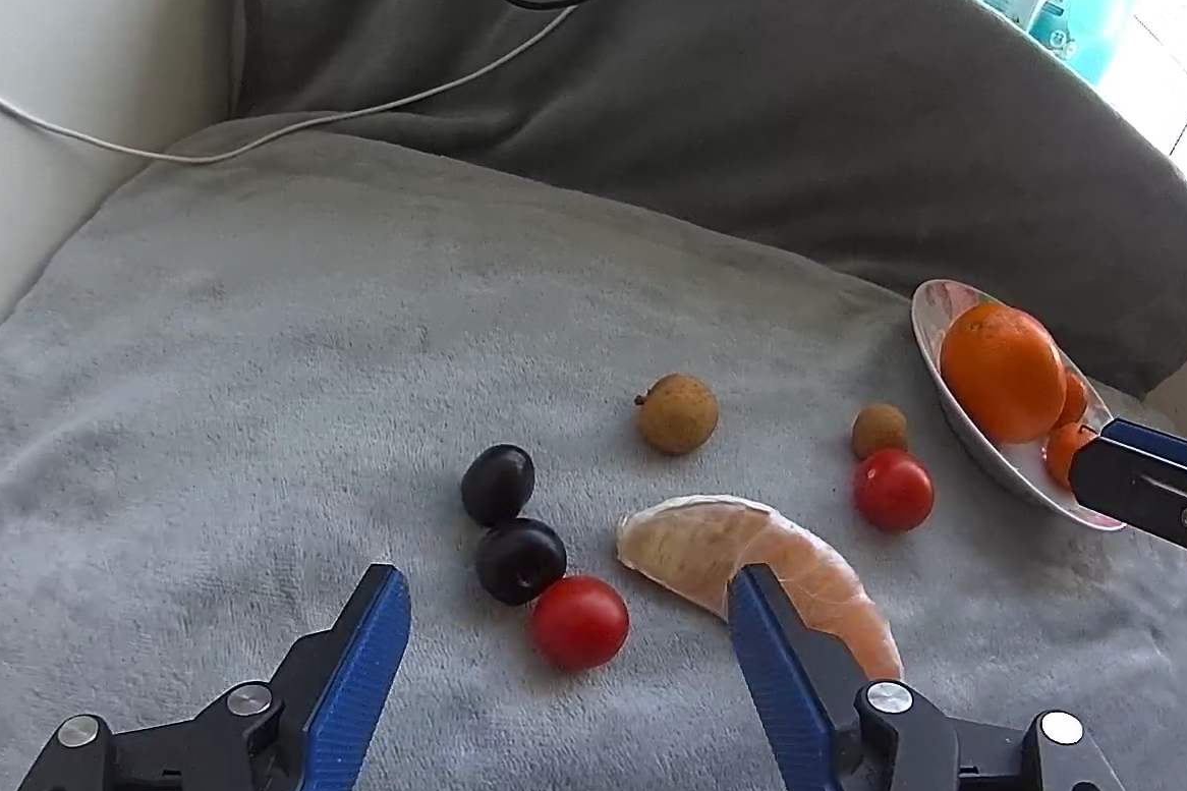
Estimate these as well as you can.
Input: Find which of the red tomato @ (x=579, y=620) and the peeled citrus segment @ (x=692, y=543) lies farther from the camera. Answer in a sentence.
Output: Of the red tomato @ (x=579, y=620) and the peeled citrus segment @ (x=692, y=543), the one farther from the camera is the peeled citrus segment.
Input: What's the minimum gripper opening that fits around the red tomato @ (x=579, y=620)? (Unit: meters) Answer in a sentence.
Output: Edge to edge, the red tomato @ (x=579, y=620) spans 0.025m.
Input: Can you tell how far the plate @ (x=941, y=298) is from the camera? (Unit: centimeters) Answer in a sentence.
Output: Along the camera's viewing axis, the plate @ (x=941, y=298) is 31.2cm out.
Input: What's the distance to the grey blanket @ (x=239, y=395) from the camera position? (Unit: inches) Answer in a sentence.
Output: From where the picture was taken, the grey blanket @ (x=239, y=395) is about 7.2in away.
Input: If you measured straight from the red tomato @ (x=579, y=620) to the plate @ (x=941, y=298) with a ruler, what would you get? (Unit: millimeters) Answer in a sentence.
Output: The Euclidean distance from the red tomato @ (x=579, y=620) to the plate @ (x=941, y=298) measures 290mm.
